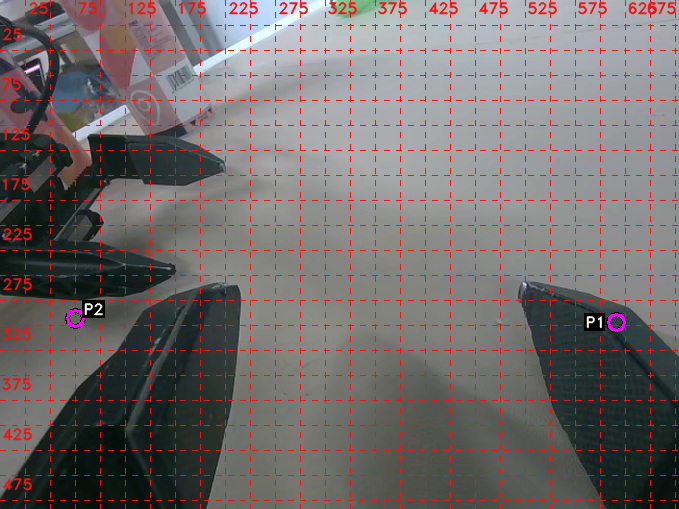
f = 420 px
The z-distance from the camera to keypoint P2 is 17 centimetres.
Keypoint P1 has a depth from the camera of 7 centimetres.
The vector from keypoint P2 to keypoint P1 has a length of 19 centimetres.
